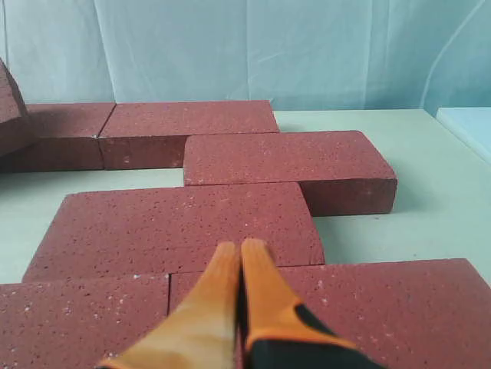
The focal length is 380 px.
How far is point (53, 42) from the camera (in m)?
0.636
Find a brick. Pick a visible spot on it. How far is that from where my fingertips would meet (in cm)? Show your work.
Where the fingertips would meet: at (242, 269), depth ≈ 12.0 cm
Brick: at (185, 226), depth ≈ 33.8 cm
Forward = object depth − fingertip depth = 33.8 − 12.0 = 21.8 cm
Right of the fingertips ≈ -5.2 cm
Down from the fingertips ≈ 1.9 cm
Straight-line distance = √(forward² + right² + down²) = √(21.8² + (-5.2)² + 1.9²) = 22.5 cm
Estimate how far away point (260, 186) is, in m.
0.391
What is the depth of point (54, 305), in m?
0.263
